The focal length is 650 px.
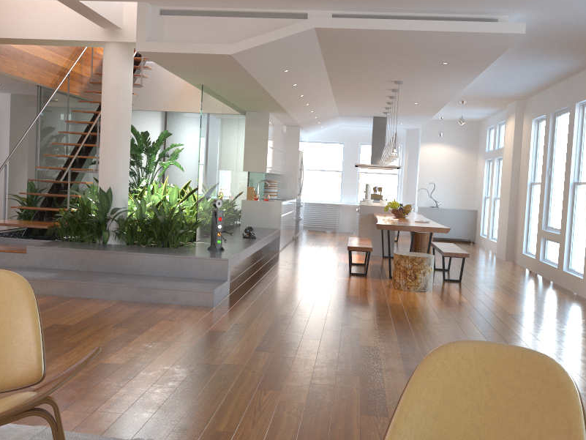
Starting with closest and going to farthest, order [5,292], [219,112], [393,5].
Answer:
[5,292] → [393,5] → [219,112]

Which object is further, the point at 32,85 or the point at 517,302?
the point at 32,85

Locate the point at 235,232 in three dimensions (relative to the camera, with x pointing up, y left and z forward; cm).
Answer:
(-18, 84, 954)

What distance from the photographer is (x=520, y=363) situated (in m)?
1.82

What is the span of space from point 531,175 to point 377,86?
319 cm

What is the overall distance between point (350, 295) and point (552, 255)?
3.75 meters

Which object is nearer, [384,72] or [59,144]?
[384,72]

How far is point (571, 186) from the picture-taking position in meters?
8.25

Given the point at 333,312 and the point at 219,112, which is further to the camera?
the point at 219,112

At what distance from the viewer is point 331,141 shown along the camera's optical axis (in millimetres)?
15610

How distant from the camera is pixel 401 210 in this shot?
9608 mm

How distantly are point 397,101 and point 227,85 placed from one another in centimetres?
363

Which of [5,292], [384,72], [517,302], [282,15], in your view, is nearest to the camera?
[5,292]

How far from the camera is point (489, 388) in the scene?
5.96ft

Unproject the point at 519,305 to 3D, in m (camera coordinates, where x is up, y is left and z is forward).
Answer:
(-0.89, -2.35, 6.76)

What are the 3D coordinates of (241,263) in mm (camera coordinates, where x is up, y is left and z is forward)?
(-600, 701, 8874)

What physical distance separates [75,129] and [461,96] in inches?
244

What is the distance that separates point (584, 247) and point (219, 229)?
4.37m

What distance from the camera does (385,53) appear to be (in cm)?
665

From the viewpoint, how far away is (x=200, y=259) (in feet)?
21.1

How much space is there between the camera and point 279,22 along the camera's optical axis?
5858 mm

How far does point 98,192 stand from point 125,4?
6.79 feet

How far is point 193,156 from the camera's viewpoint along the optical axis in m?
11.5
